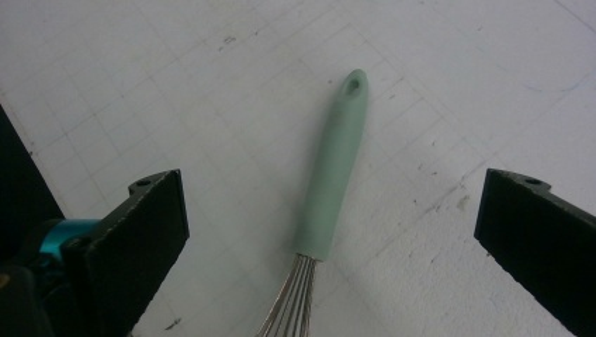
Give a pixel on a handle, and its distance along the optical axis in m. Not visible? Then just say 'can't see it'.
column 336, row 169, 0.176m
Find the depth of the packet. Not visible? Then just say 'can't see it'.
can't see it
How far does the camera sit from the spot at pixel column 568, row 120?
0.203m
